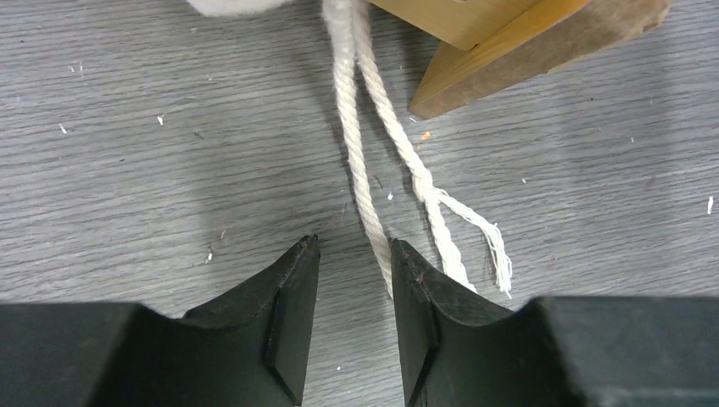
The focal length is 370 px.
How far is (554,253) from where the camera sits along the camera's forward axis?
0.167 m

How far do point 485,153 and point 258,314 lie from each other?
121mm

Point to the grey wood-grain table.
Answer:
(127, 170)

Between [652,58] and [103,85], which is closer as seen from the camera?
[103,85]

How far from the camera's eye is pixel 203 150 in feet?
0.468

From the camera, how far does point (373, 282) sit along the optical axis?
0.515 feet

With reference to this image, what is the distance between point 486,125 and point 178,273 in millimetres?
141

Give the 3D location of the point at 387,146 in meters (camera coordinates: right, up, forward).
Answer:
(0.012, 0.025, 0.152)

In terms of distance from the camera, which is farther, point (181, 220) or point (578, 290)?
point (578, 290)

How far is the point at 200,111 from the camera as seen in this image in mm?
141

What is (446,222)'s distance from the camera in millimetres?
159

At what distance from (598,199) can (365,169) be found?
10.9 cm

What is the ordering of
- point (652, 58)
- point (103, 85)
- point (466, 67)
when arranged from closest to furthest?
point (466, 67) → point (103, 85) → point (652, 58)

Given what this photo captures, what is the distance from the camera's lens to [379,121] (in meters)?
0.151

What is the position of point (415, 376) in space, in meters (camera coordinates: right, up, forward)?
(0.013, -0.040, 0.086)

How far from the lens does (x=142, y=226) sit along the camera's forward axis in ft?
0.466

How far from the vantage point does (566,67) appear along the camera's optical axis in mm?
160

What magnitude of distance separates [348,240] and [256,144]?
2.12 inches

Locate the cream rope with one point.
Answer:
(360, 170)
